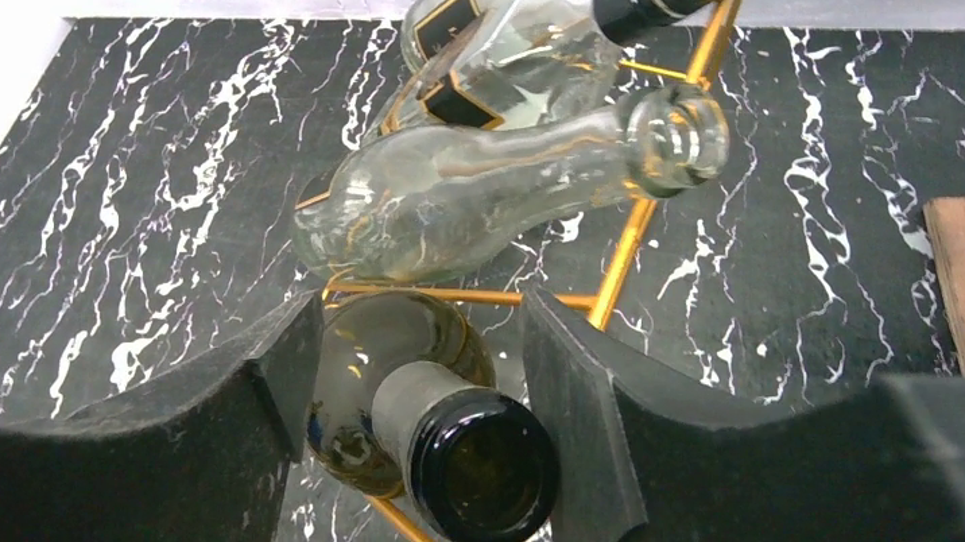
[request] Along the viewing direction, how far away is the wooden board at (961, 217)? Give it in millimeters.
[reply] roughly 346 mm
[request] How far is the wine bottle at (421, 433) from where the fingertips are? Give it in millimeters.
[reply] roughly 44 mm
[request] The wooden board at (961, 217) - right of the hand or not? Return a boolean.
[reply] true
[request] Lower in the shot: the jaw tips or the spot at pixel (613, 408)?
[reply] the spot at pixel (613, 408)
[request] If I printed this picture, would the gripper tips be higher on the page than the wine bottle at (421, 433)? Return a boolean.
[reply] true
